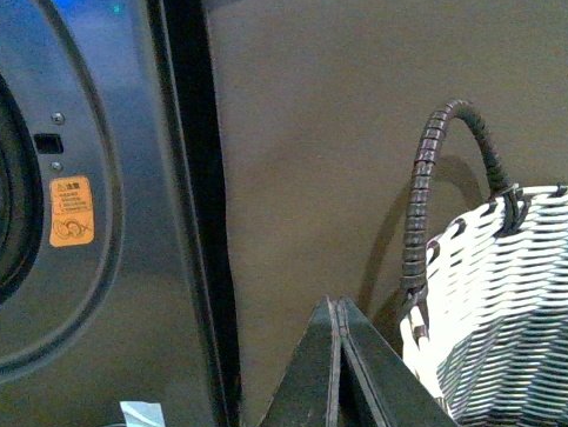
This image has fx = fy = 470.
> Estimate the distance between the camera and the white woven basket at (548,313).
Around 15.7 inches.
> Please verify whether the lens is less than 8 inches from the spot at pixel (562,295). Reply YES or NO.
NO
> depth of the machine at (85,149)
Its depth is about 13.0 inches.
> How far is the spot at pixel (206,222) from where the picture was taken?
Somewhere near 15.2 inches.
